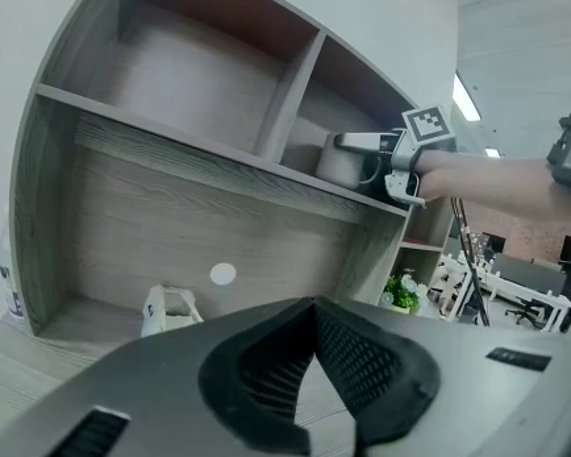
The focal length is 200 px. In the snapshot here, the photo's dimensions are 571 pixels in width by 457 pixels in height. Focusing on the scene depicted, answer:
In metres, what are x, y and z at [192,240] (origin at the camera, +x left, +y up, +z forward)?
(0.173, -0.025, 0.367)

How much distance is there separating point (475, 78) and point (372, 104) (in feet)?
8.47

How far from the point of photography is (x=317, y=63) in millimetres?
274

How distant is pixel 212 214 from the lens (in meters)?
0.36

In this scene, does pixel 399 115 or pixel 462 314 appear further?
pixel 462 314

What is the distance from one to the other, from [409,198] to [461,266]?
101.75 inches

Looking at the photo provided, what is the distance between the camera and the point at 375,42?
1.150 ft

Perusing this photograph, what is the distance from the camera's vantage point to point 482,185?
0.18 meters

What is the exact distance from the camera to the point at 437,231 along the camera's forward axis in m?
0.52

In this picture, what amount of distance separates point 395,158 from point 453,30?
101.4cm

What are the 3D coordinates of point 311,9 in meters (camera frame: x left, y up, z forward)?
(-0.035, 0.479, 0.279)

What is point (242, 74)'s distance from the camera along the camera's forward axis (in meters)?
0.30

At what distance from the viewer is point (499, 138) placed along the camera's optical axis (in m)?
1.95

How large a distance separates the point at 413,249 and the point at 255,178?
1.825 feet

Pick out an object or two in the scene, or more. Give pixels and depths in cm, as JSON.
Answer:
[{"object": "cup", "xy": [344, 163], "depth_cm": 32.6}]

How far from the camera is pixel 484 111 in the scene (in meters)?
1.62

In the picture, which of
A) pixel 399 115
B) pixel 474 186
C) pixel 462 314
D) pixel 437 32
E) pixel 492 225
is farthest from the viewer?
pixel 492 225

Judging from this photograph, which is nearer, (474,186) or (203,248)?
(474,186)
